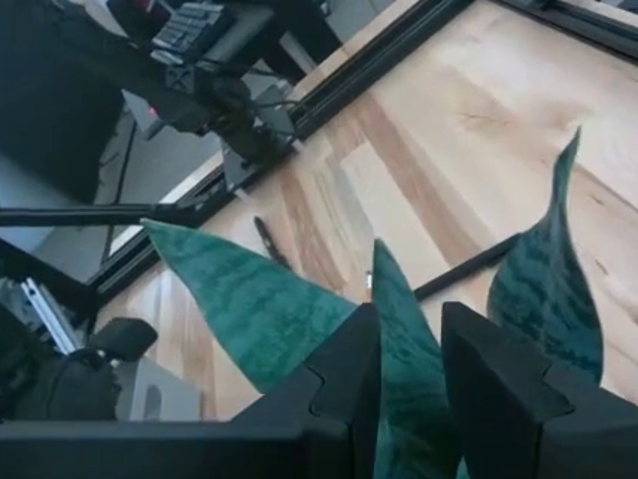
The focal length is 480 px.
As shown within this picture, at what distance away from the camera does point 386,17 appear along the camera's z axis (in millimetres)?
732

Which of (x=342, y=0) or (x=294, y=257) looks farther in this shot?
(x=342, y=0)

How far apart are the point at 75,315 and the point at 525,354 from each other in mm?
812

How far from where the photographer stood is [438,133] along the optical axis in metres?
0.505

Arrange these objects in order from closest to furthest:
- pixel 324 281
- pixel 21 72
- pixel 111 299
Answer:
pixel 324 281, pixel 111 299, pixel 21 72

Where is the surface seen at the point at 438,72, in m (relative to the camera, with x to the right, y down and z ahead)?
(0.146, -0.202, 0.572)

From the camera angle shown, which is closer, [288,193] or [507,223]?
[507,223]

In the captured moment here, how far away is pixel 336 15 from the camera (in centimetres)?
321.1

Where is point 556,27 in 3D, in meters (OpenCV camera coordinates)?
(0.248, -0.221, 0.479)

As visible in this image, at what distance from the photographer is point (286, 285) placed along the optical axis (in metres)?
0.172

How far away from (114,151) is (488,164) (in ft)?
15.579

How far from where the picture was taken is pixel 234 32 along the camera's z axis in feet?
3.457

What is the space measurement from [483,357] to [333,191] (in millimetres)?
497

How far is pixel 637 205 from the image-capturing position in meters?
0.316

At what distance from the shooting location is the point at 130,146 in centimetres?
450.7

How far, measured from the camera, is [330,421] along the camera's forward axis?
60mm

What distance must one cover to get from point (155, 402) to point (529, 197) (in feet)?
1.213
